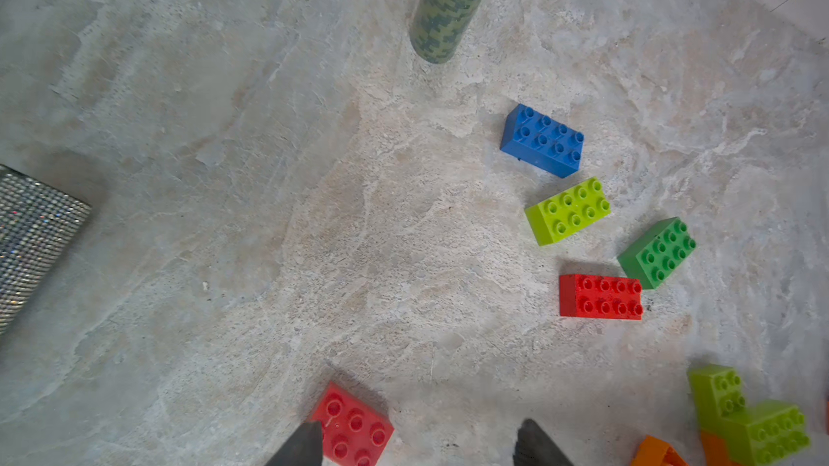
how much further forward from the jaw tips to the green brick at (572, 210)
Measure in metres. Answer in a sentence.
Depth-wise, along the approach, the green brick at (572, 210) lies in front of the fingers by 0.181 m.
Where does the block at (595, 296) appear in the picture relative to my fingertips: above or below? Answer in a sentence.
In the picture, the block at (595, 296) is above the fingertips.
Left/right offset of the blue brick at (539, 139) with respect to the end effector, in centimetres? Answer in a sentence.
For the fingers to line up with the blue brick at (539, 139), the hand should shift 9.2 cm to the right.
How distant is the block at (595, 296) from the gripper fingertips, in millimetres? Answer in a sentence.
The straight-line distance between the gripper tips and the block at (595, 296) is 210 mm.
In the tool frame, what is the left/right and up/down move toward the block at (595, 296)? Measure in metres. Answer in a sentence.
The in-plane displacement from the gripper axis to the block at (595, 296) amounts to 0.136 m to the right and 0.061 m down.
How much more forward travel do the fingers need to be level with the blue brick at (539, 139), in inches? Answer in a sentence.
Looking down the gripper's axis, the fingertips are behind the blue brick at (539, 139) by 7.8 in.
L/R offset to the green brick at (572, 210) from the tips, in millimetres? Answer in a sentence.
The lateral move that lines the hand up with the green brick at (572, 210) is 120 mm to the right.
